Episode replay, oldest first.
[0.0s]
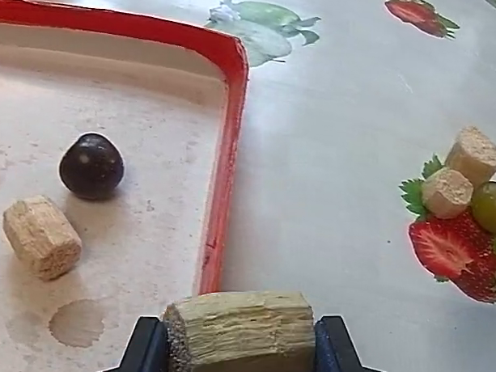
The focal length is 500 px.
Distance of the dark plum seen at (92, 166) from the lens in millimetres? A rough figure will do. The camera is 199 mm from the dark plum seen at (92, 166).
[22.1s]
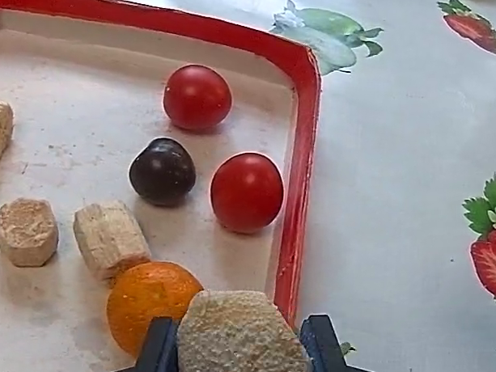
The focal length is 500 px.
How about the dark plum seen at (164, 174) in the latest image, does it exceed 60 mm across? no
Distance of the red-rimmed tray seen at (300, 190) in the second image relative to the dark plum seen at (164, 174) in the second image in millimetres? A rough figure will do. My estimate is 55 mm.
